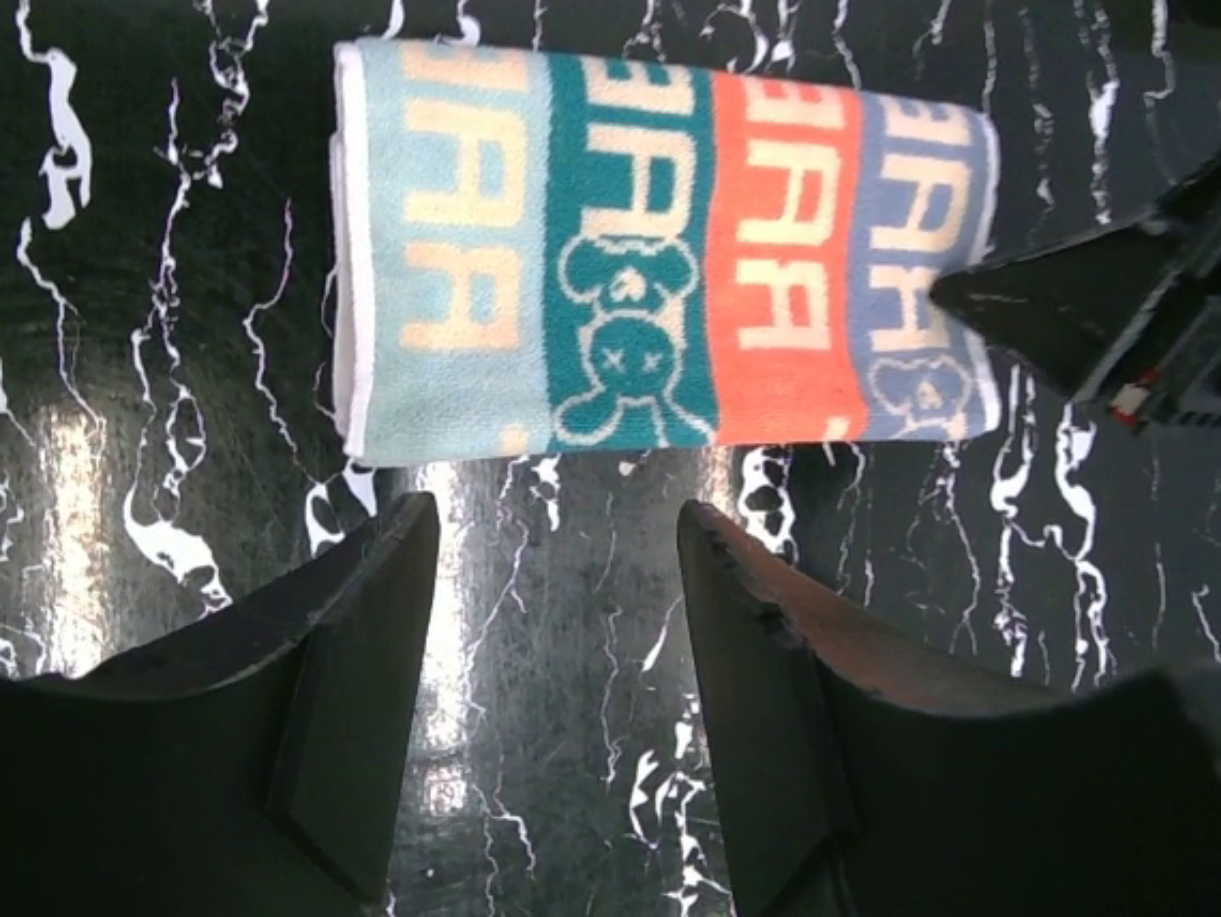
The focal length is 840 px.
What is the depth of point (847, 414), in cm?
31.2
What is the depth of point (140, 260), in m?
0.257
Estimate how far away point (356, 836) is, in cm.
9.3
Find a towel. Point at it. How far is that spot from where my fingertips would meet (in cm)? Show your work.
Where the fingertips would meet: at (558, 521), depth ≈ 14.9 cm
Towel: at (600, 253), depth ≈ 28.6 cm
Ahead = object depth - fingertip depth = 28.6 - 14.9 = 13.7 cm
Right of the fingertips ≈ 1.3 cm
Down from the fingertips ≈ -7.4 cm
Straight-line distance = sqrt(ahead^2 + right^2 + down^2) = sqrt(13.7^2 + 1.3^2 + (-7.4)^2) = 15.6 cm
